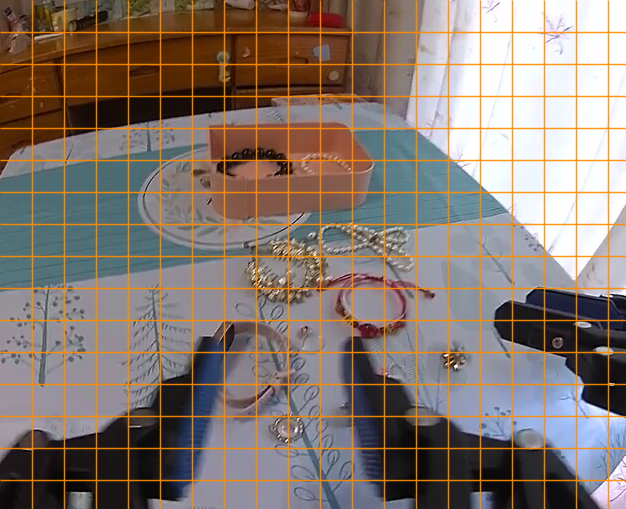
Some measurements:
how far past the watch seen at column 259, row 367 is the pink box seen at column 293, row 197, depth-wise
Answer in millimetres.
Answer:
114 millimetres behind.
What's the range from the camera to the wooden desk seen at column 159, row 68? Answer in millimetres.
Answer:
The wooden desk seen at column 159, row 68 sits about 855 millimetres away.
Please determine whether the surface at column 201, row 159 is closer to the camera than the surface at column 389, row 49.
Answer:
yes
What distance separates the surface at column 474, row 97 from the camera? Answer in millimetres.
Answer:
Roughly 602 millimetres.
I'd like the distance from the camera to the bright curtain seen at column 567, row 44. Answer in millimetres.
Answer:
It's roughly 381 millimetres from the lens.
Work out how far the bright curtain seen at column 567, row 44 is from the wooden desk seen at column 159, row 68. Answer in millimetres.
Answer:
They're about 935 millimetres apart.
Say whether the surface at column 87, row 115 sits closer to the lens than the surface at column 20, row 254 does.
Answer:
no
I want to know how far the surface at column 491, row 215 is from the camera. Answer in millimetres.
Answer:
About 426 millimetres from the camera.
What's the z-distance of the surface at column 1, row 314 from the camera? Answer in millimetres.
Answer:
The camera is 248 millimetres from the surface at column 1, row 314.
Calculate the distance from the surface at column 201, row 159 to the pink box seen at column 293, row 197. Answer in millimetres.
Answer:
Around 160 millimetres, point to point.
